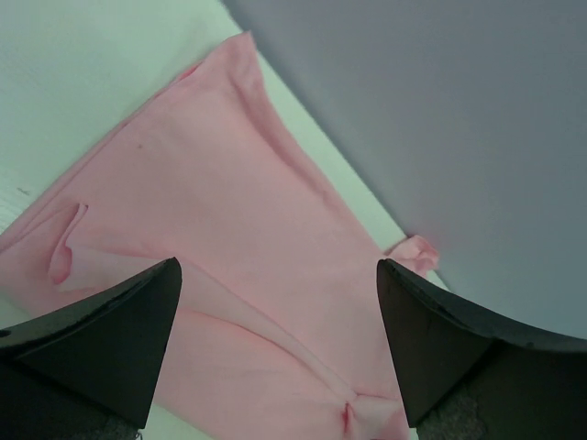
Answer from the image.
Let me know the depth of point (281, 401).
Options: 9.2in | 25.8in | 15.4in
15.4in
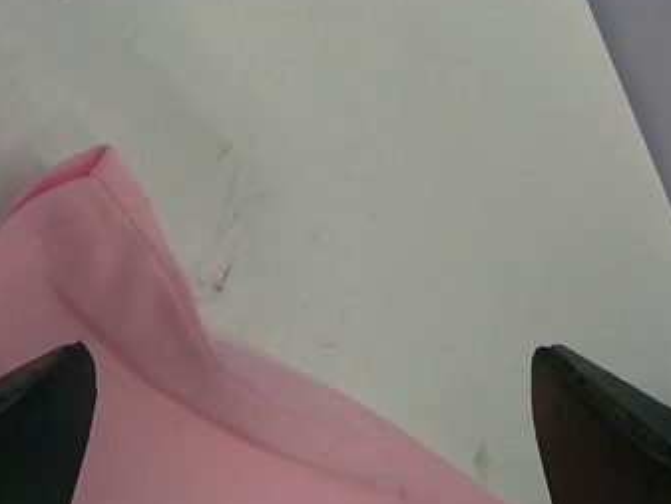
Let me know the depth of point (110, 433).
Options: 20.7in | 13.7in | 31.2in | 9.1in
9.1in
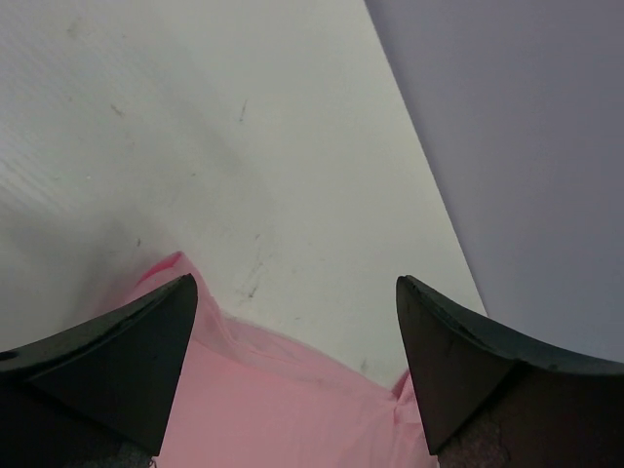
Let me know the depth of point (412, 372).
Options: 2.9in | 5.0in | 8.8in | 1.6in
5.0in
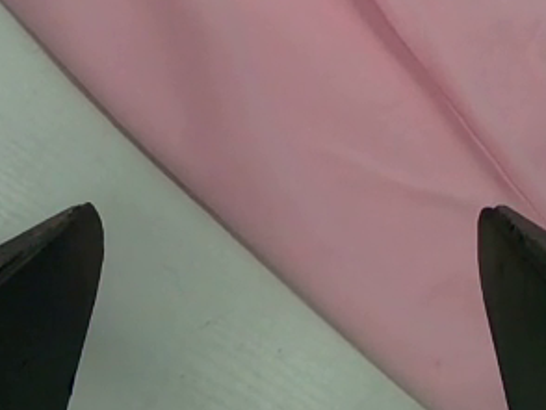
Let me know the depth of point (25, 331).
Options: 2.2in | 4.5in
4.5in
